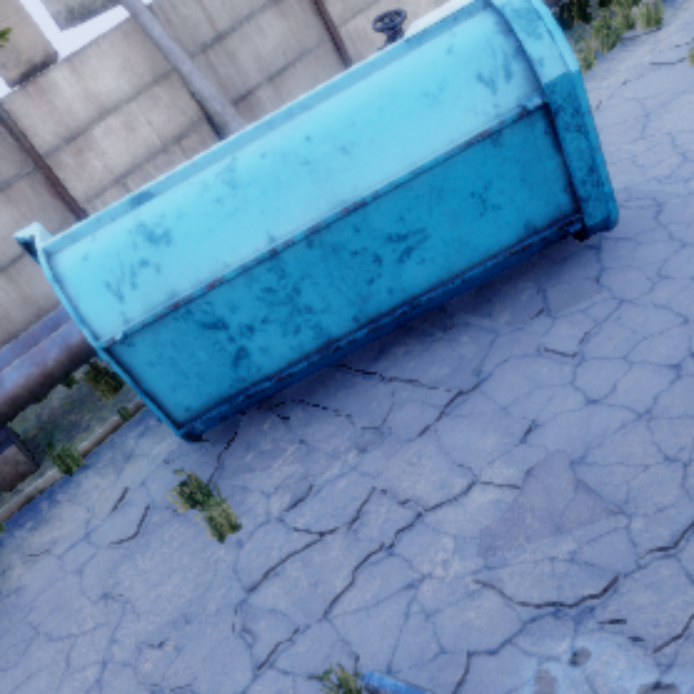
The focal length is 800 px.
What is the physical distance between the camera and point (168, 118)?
15266 millimetres

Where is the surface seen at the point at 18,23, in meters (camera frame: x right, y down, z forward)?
(-23.60, -22.95, 68.38)

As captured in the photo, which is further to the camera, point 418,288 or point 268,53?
point 268,53

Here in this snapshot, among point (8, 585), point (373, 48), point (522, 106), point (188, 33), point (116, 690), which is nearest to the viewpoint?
point (116, 690)

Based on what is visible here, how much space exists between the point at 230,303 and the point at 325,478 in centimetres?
207

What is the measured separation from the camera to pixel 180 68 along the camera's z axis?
14.4 metres

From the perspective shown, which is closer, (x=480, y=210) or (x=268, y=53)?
(x=480, y=210)

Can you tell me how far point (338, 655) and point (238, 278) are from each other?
13.4 feet

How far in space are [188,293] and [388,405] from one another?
7.74 ft

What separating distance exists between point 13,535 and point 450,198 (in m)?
7.17

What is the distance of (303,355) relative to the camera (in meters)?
9.25

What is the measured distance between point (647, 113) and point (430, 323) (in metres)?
4.77

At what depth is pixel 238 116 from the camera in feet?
47.3

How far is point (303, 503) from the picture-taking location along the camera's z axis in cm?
831

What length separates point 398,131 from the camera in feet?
27.6

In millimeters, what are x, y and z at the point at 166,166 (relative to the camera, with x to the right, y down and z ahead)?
(-3050, -3003, 15379)

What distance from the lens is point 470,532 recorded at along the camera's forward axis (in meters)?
6.72

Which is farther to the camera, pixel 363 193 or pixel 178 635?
pixel 363 193

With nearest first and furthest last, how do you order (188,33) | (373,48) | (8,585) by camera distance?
(8,585) → (188,33) → (373,48)

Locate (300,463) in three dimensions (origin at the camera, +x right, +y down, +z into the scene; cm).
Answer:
(-49, 133, 893)

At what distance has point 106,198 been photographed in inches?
590

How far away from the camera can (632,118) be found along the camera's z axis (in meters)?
11.8

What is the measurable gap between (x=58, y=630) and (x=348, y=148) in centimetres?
589
